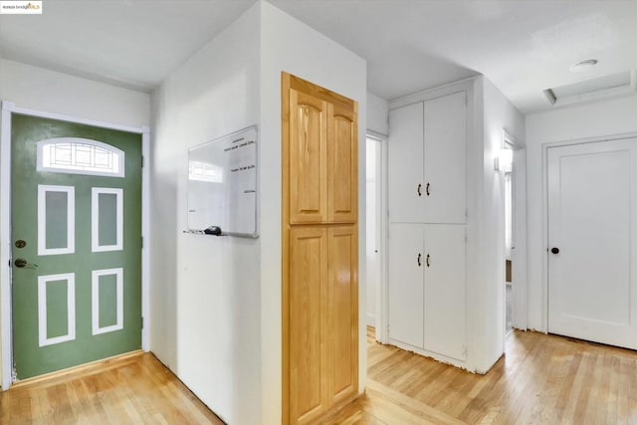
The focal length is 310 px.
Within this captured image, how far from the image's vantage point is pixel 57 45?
89.0 inches

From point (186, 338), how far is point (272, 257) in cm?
128

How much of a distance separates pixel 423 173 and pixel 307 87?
1.61 m

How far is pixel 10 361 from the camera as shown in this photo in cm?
246

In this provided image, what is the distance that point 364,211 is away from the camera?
8.15 ft

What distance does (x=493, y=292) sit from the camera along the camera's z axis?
287 centimetres

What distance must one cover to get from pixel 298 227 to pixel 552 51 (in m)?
2.33

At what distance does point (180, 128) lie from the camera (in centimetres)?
261

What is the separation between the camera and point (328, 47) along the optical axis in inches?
86.0

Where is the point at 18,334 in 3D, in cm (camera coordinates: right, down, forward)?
(-244, 100, 253)

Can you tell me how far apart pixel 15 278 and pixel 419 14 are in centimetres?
359

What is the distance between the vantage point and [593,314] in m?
3.39

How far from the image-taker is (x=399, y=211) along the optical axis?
328cm

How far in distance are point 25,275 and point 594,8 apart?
4.47 m

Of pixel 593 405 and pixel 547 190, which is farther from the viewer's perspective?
pixel 547 190

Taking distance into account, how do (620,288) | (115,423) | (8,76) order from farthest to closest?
1. (620,288)
2. (8,76)
3. (115,423)

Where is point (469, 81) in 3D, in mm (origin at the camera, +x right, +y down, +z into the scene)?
(1351, -1177, 2789)

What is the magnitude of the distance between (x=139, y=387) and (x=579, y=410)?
3.31 metres

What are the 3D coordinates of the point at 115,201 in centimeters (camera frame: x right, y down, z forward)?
(-197, -11, 303)

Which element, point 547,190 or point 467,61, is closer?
point 467,61

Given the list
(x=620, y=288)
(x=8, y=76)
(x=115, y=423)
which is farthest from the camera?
(x=620, y=288)

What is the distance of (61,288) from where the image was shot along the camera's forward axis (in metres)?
2.72

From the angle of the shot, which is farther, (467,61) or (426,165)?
(426,165)
